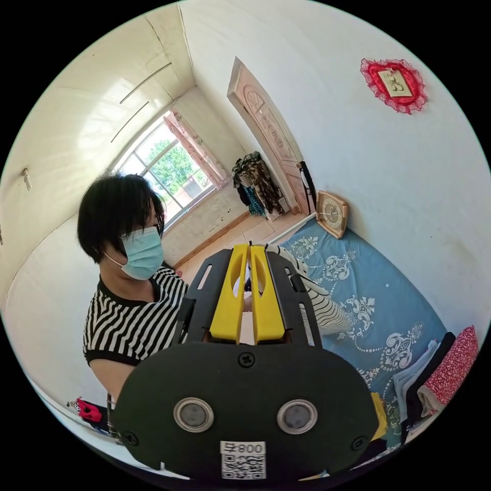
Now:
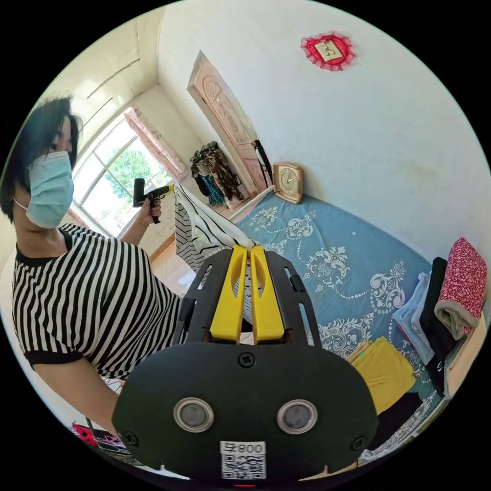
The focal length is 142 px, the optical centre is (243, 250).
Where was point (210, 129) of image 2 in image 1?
[253, 139]
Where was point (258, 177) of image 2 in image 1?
[301, 194]
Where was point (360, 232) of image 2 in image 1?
[393, 285]
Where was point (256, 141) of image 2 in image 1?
[302, 162]
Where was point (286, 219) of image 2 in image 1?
[324, 254]
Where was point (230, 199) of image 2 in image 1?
[270, 211]
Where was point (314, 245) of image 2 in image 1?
[347, 291]
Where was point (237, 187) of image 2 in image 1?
[278, 200]
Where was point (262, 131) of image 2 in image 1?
[309, 156]
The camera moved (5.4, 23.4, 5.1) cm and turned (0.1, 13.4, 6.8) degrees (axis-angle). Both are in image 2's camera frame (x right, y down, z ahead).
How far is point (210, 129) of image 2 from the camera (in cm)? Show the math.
In image 1: (253, 139)
Lens distortion: too large to triangulate
Depth: about 176.7 cm
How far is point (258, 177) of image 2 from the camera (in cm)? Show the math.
In image 1: (301, 194)
Lens distortion: too large to triangulate
Depth: about 204.7 cm
